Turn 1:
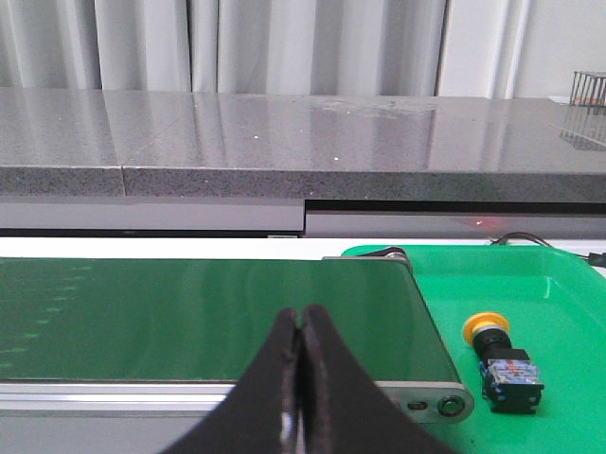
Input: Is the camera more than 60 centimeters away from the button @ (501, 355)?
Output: No.
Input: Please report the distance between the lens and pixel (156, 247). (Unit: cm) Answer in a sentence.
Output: The camera depth at pixel (156, 247) is 58.2 centimeters.
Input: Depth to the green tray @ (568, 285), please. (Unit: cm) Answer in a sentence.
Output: The camera depth at the green tray @ (568, 285) is 48.2 centimeters.
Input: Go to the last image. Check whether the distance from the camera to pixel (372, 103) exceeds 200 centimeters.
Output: No.
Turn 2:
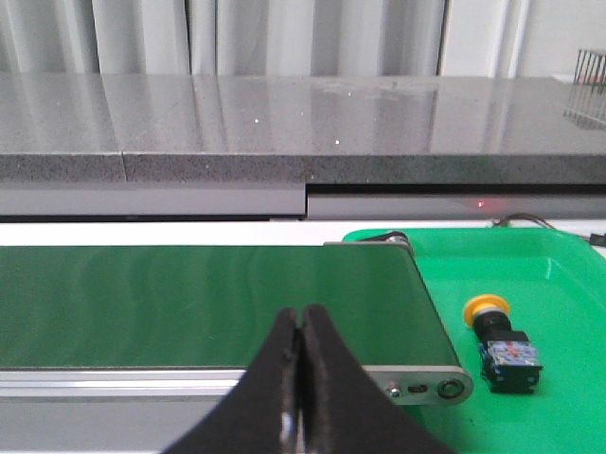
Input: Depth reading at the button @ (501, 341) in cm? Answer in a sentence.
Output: The camera depth at the button @ (501, 341) is 35.5 centimeters.
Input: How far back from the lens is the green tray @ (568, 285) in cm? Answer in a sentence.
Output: The estimated depth of the green tray @ (568, 285) from the camera is 47.1 centimeters.
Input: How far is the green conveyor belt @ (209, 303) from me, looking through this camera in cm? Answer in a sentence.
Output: The camera depth at the green conveyor belt @ (209, 303) is 33.8 centimeters.
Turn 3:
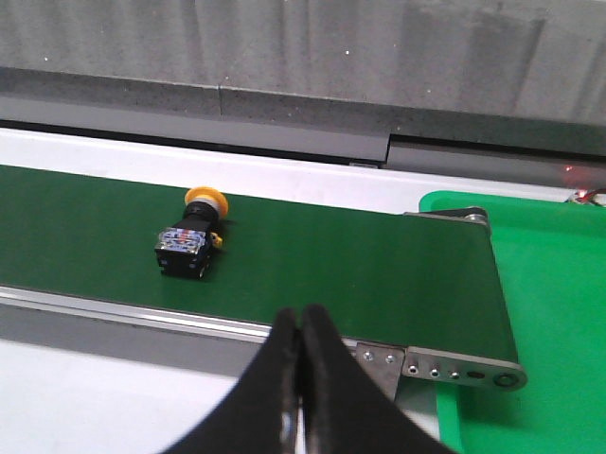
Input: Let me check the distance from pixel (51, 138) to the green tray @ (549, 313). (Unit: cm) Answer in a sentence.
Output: The distance of pixel (51, 138) from the green tray @ (549, 313) is about 65.4 centimeters.
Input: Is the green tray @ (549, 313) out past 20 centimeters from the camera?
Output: Yes.
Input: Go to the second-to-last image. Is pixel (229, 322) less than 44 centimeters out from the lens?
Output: Yes.
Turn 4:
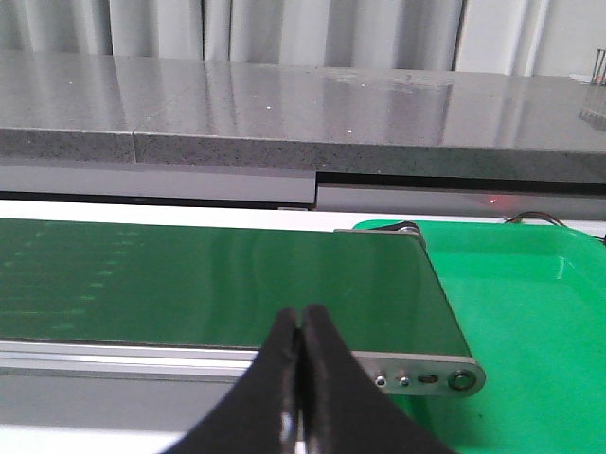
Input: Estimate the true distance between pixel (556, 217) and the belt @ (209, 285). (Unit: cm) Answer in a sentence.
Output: The estimated distance from the belt @ (209, 285) to pixel (556, 217) is 47.5 centimeters.
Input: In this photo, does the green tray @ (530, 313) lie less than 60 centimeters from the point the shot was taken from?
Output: Yes.
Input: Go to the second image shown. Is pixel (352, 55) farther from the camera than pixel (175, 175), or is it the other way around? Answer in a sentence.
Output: Ranking pixel (352, 55) and pixel (175, 175) by depth, the farther comes out as pixel (352, 55).
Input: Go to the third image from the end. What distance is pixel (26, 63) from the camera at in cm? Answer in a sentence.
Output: Measured from the camera, pixel (26, 63) is 108.9 centimeters away.
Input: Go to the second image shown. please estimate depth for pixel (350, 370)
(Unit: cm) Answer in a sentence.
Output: The photo places pixel (350, 370) at a depth of 8.3 centimeters.
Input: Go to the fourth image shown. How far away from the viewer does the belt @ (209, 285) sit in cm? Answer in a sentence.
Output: From where the picture was taken, the belt @ (209, 285) is about 33.0 centimeters away.
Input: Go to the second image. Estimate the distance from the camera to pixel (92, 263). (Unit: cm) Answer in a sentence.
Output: Pixel (92, 263) appears at a camera distance of 38.7 centimeters.
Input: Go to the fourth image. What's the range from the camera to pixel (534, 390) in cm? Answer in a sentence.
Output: The distance from the camera to pixel (534, 390) comes out to 33.9 centimeters.
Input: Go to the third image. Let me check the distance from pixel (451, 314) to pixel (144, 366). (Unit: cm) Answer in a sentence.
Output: The distance from pixel (451, 314) to pixel (144, 366) is 24.9 centimeters.
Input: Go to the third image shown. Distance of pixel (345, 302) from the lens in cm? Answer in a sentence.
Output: Seen from the camera, pixel (345, 302) lies at a depth of 35.3 centimeters.
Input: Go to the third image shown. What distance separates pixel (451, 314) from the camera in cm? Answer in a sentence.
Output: The camera is separated from pixel (451, 314) by 34.5 centimeters.
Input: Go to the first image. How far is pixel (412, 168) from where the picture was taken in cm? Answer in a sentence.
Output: Pixel (412, 168) lies at roughly 58.2 centimeters from the camera.
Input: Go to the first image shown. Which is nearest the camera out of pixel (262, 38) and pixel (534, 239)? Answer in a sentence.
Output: Looking at pixel (262, 38) and pixel (534, 239), the camera sits closer to pixel (534, 239).
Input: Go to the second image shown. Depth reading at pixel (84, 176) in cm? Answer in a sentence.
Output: From where the picture was taken, pixel (84, 176) is about 57.0 centimeters away.
